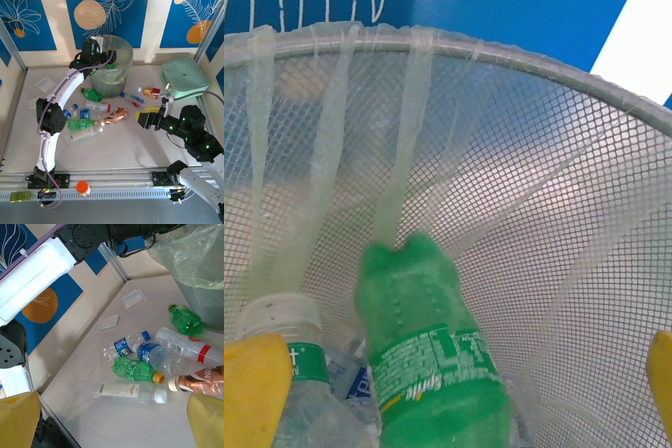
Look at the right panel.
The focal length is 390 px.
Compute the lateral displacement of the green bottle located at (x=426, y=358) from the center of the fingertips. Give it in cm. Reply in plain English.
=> Measured left/right from the fingertips, the green bottle located at (x=426, y=358) sits 1.7 cm to the left.
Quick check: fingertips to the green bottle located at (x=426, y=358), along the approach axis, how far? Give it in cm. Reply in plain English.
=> The green bottle located at (x=426, y=358) lies ahead of the gripper tips, along the gripper axis, by 5.7 cm.
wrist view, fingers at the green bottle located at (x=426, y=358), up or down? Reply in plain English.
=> The gripper, to aim squarely at the green bottle located at (x=426, y=358), must move in the image down.
